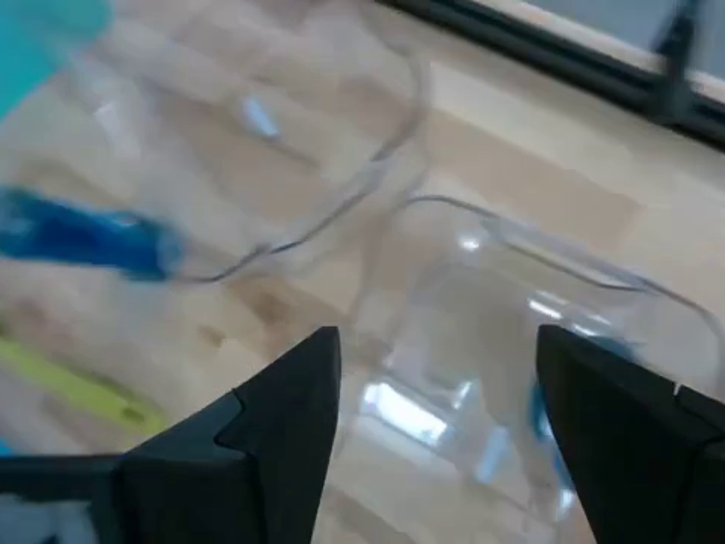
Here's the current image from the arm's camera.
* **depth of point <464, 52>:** 34.8 cm
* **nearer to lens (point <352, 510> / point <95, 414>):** point <352, 510>
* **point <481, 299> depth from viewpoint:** 32.6 cm
